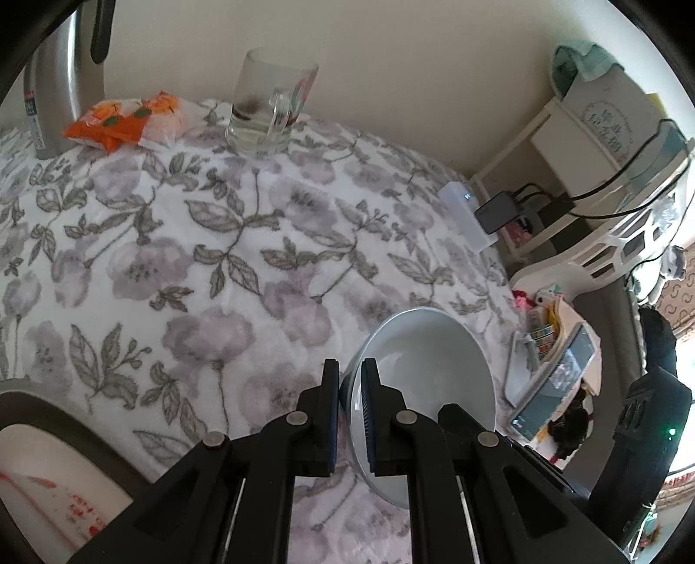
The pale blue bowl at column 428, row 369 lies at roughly 6.6 in from the camera.
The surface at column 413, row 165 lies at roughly 15.4 in from the camera.
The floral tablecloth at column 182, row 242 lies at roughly 7.5 in from the camera.
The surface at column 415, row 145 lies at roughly 17.2 in from the camera.
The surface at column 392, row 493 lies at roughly 3.9 in from the camera.
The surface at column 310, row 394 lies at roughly 3.7 in from the camera.
